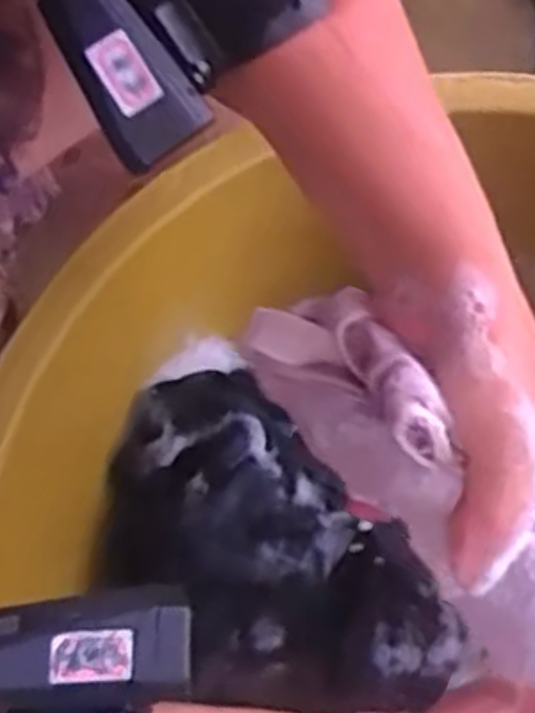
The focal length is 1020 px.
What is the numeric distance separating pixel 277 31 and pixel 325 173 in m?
0.052

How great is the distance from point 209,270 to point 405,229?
0.221m

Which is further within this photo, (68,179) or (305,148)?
(68,179)

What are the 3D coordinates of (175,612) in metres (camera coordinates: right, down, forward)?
(-0.029, 0.081, 0.333)

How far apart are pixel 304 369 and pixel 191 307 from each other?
180 millimetres

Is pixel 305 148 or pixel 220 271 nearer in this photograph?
pixel 305 148

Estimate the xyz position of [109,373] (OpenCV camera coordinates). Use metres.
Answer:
(-0.083, 0.008, 0.544)

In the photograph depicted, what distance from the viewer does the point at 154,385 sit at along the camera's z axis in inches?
22.42

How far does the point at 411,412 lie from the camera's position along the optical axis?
1.112 ft

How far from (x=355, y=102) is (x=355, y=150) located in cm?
1.6

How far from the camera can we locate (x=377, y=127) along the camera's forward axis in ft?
1.084

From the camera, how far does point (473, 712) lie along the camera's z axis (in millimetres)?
390

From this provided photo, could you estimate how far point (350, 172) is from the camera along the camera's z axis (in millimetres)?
341

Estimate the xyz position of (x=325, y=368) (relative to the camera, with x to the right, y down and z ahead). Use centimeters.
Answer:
(2.2, 0.4, 38.9)

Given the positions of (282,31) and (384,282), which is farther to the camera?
(384,282)

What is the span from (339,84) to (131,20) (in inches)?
2.78

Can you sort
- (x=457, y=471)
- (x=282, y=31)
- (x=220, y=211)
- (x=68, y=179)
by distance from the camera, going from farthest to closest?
(x=68, y=179) > (x=220, y=211) > (x=457, y=471) > (x=282, y=31)

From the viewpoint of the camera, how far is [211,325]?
579 millimetres

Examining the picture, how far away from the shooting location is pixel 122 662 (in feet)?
1.066

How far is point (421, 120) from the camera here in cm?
33.5

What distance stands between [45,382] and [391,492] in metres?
0.222

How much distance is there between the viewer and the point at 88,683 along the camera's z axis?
321mm

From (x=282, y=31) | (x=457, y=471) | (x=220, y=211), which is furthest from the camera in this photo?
(x=220, y=211)
